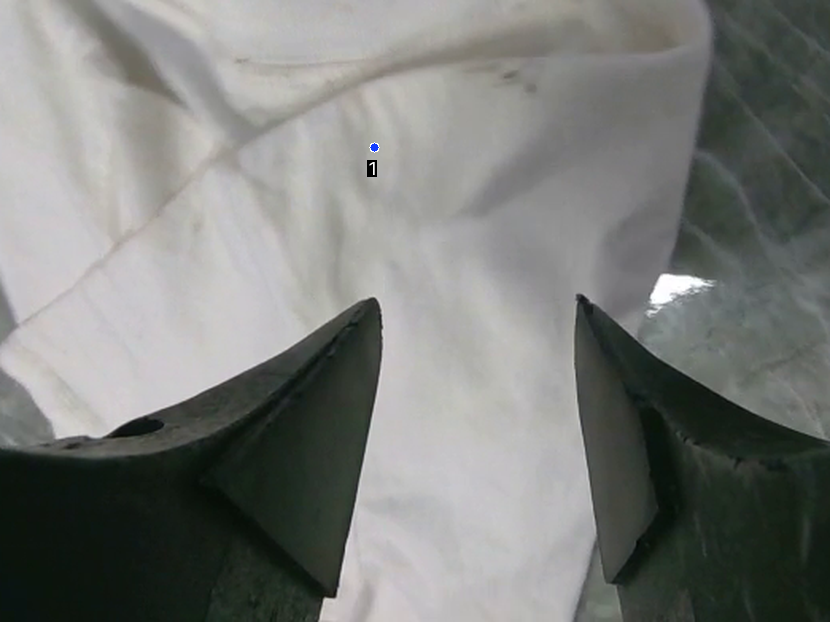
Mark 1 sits 5.8 cm from the gripper's fingertips.
